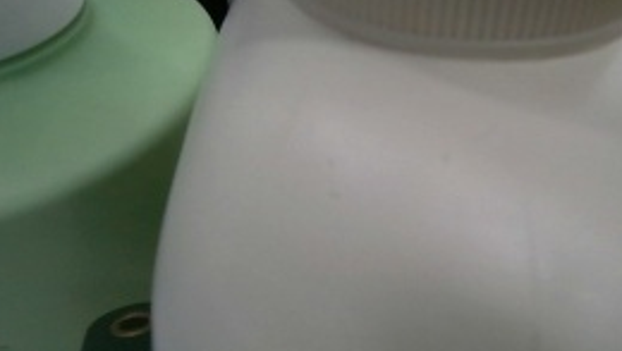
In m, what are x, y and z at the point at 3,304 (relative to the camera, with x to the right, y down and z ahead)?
(-0.052, 0.022, 0.095)

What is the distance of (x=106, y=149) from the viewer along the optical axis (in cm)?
8.7

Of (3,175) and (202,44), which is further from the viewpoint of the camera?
(202,44)

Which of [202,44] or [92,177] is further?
[202,44]

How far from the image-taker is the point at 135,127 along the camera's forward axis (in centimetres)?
9.0

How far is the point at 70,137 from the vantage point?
87 millimetres

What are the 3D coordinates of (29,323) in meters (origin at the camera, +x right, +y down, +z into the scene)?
(-0.052, 0.028, 0.101)

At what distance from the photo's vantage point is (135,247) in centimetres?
9.4

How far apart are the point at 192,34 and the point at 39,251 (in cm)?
5.0

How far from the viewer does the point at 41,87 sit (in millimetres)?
91

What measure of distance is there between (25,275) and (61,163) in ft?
0.069

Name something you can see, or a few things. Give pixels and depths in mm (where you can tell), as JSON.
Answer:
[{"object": "green bottle", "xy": [10, 185], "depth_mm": 82}, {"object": "cream bottle", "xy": [489, 268]}]

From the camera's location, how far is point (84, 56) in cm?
9.7

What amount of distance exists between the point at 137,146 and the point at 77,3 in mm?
30

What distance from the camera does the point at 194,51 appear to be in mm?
104

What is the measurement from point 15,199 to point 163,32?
0.043m

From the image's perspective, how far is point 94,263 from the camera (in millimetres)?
96
